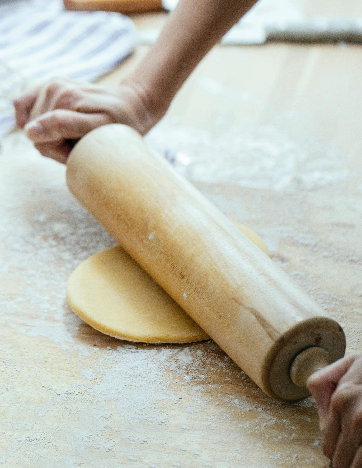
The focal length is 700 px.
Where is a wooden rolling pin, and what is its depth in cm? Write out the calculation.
Pixel: (203, 262)
Edge pixels: (79, 141), (315, 369)
Span in pixels = √((315 − 79)² + (369 − 141)²) = 328 px
True span ≈ 24.2 cm
Distance = focal length × true span / span in pixels = 700 × 24.2 / 328 = 51.6 cm
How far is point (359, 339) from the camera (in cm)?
53.1
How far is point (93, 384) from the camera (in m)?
0.495
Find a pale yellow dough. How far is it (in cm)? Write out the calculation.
Pixel: (131, 299)
Edge pixels: (66, 289), (267, 254)
Span in pixels = √((267 − 66)² + (289 − 254)²) = 204 px
True span ≈ 15.8 cm
Distance = focal length × true span / span in pixels = 700 × 15.8 / 204 = 54.2 cm
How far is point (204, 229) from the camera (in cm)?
52.8
